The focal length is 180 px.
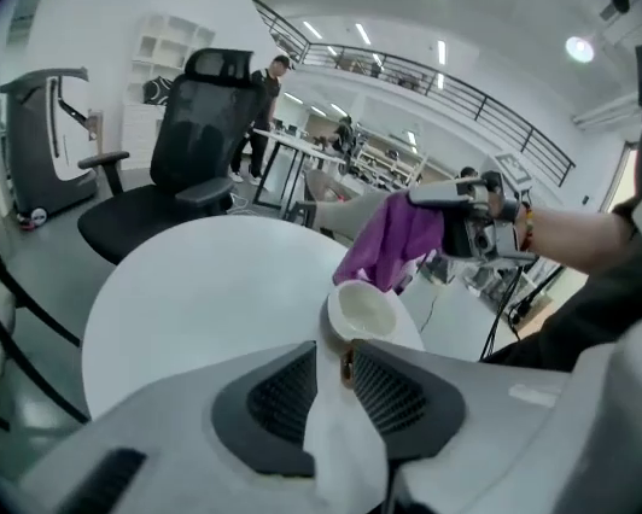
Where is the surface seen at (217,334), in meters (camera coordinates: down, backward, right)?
(0.094, -0.196, -0.125)

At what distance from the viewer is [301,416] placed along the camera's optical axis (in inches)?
3.48

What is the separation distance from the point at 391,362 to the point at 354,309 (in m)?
0.201

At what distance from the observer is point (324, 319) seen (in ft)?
0.918

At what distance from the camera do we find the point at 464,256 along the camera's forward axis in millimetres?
216

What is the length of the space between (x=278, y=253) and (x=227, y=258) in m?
0.096

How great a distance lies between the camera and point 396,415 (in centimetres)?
6.7

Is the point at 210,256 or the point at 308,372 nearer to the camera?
the point at 308,372

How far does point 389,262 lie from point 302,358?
0.694 ft

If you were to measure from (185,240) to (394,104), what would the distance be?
15.211 feet

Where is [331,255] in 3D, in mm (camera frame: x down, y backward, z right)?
(-4, -412, 23)

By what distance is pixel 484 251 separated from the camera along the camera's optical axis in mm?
190

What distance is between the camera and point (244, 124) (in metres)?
0.647

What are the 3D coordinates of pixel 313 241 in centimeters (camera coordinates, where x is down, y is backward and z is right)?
(-3.5, -42.3, -1.8)

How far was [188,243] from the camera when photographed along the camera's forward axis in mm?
269

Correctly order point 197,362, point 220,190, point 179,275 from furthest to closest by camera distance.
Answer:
point 220,190 > point 179,275 > point 197,362

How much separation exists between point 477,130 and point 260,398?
477.6 centimetres

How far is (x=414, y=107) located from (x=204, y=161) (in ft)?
14.111

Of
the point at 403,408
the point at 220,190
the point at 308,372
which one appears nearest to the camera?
the point at 403,408

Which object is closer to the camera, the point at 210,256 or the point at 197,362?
the point at 197,362

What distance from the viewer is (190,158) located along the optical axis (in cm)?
67.5

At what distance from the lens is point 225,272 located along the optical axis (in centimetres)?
26.7

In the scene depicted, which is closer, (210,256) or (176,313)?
(176,313)
